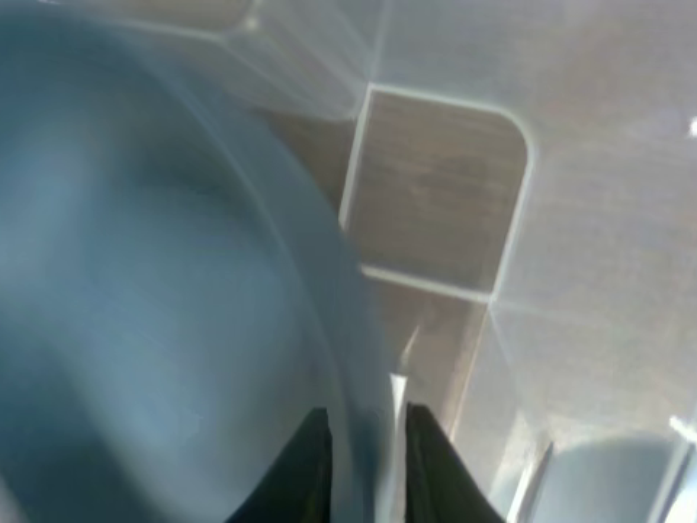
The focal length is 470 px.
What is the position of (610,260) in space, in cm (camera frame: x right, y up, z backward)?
(10.4, 0.0, -18.3)

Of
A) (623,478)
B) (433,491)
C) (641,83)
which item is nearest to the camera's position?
(433,491)

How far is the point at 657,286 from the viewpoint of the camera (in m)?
0.181

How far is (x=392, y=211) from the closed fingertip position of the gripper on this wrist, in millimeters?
114

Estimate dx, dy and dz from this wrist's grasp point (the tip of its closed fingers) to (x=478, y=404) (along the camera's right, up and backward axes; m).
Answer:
(0.055, -0.028, -0.109)

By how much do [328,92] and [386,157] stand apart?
3.6 cm

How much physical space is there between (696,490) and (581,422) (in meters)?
0.053

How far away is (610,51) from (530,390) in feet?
0.448

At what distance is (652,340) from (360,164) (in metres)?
0.137

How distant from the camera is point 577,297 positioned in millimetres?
188

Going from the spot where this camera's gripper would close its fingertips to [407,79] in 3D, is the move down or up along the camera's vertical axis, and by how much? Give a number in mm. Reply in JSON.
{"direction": "up", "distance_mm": 106}

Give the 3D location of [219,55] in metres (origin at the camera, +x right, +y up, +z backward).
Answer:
(-0.054, 0.087, -0.199)

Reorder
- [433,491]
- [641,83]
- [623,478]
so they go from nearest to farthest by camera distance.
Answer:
[433,491]
[641,83]
[623,478]

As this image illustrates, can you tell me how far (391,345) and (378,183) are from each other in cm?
6.8

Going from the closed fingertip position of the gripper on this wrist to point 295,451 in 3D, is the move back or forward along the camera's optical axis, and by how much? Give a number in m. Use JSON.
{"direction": "back", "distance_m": 0.021}

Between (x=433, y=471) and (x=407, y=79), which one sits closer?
(x=433, y=471)

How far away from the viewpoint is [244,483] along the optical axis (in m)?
0.129

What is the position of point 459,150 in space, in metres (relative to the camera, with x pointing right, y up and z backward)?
(0.043, 0.043, -0.183)

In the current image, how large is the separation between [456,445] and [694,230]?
5.12 inches

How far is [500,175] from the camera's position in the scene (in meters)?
0.181

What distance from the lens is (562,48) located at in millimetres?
174

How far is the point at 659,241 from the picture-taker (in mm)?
178

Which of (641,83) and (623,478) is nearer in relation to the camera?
(641,83)

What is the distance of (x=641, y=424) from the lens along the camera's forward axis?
0.627 feet

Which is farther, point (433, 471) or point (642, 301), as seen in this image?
point (642, 301)

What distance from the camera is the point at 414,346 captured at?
0.201 m

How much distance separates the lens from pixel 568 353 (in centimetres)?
19.2
